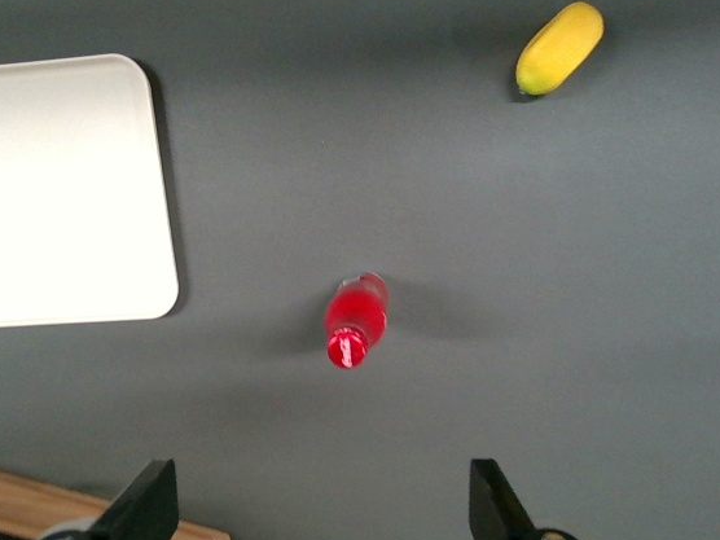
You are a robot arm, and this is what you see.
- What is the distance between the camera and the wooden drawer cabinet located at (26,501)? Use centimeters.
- around 56.0 cm
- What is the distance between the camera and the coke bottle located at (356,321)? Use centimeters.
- around 37.5 cm
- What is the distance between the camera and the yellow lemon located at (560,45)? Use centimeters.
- around 42.2 cm
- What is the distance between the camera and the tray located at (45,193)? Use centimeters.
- around 52.4 cm
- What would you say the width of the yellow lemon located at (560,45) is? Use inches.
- around 1.9 in
